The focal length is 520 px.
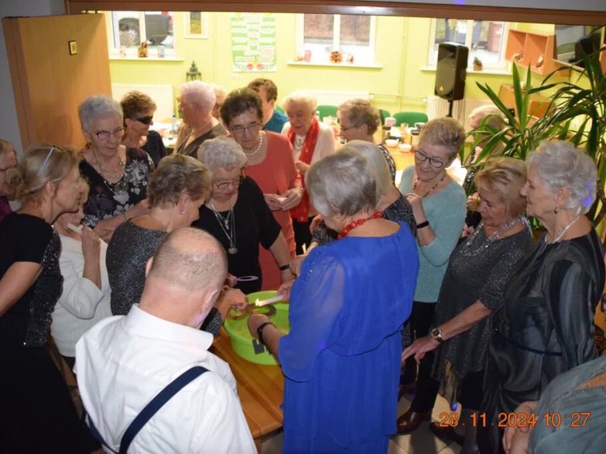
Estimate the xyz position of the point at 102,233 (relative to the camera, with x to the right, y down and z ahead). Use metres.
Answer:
(-1.08, 0.04, 2.84)

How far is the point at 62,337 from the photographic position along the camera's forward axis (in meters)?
2.43

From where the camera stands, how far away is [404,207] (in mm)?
2475

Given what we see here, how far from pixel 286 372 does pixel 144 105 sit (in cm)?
233

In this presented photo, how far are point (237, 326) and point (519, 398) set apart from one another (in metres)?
1.24

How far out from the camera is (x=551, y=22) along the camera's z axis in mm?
3458

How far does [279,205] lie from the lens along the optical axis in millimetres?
3268

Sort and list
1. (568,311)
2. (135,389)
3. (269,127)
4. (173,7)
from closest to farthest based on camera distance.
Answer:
(135,389) → (568,311) → (173,7) → (269,127)

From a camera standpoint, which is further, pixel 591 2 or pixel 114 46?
pixel 114 46

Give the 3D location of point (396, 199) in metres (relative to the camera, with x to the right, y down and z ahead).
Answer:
(0.44, -0.13, 2.47)

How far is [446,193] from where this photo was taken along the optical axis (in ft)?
8.98

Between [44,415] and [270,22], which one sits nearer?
[44,415]

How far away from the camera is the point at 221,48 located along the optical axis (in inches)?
331

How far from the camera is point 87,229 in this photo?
2280mm

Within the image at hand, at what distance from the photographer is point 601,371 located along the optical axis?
1625 millimetres

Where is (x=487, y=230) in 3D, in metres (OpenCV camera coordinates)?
(0.88, 0.02, 2.47)

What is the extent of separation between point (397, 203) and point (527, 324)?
0.78 meters

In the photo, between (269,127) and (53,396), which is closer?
(53,396)

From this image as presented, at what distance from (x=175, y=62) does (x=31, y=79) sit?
5.72 metres

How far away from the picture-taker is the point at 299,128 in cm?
428

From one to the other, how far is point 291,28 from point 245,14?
77 centimetres

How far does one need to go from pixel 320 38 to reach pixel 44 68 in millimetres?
6175

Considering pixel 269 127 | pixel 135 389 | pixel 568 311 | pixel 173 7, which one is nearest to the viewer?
pixel 135 389
